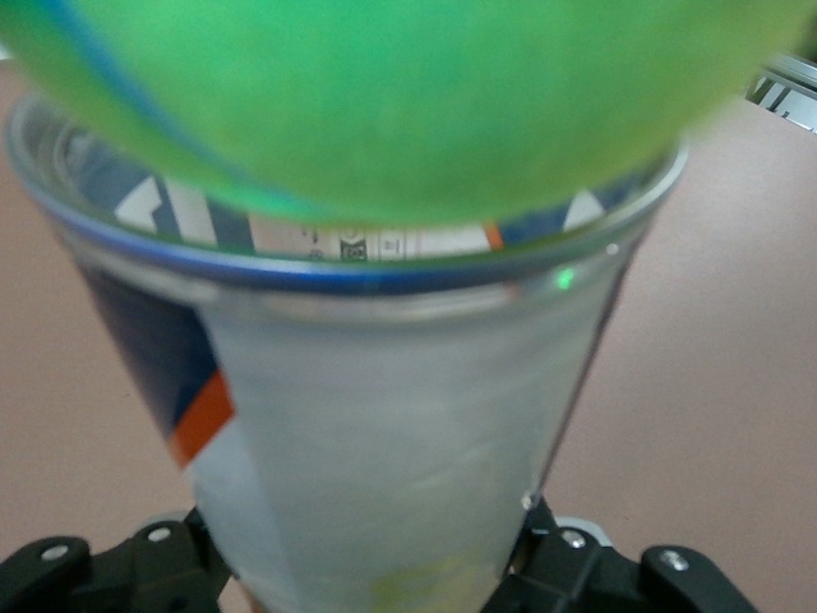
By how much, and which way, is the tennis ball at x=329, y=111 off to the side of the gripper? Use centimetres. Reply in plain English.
It comes to 1.4 centimetres left.

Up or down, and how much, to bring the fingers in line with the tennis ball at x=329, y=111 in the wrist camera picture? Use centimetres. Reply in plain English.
Approximately 12.2 centimetres up.

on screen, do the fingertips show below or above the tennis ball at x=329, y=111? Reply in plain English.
The fingertips appear below the tennis ball at x=329, y=111 in the picture.

